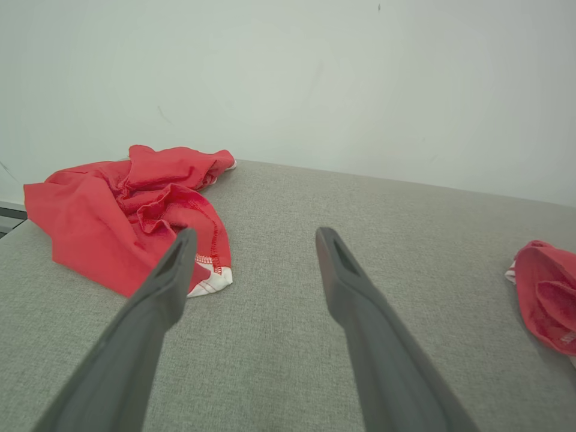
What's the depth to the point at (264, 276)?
24.9 cm
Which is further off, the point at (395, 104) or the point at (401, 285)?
the point at (395, 104)
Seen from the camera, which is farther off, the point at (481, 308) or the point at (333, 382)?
the point at (481, 308)
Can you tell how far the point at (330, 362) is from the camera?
19.7 cm
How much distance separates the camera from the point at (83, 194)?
25.3 cm
